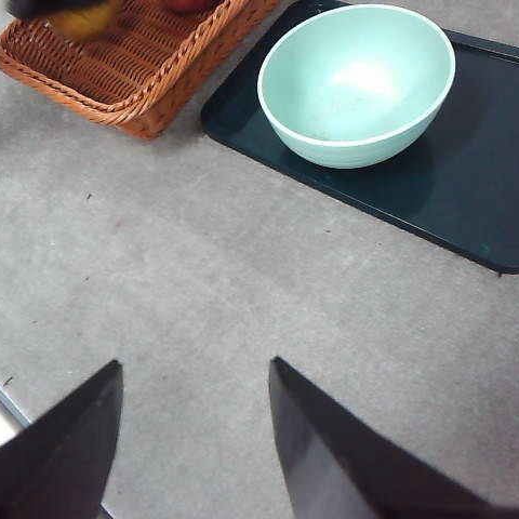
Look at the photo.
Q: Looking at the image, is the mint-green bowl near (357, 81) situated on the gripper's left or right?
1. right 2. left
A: 1
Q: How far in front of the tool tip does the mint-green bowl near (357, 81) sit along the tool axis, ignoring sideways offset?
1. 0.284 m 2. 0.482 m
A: 1
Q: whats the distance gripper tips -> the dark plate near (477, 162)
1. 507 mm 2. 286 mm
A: 2
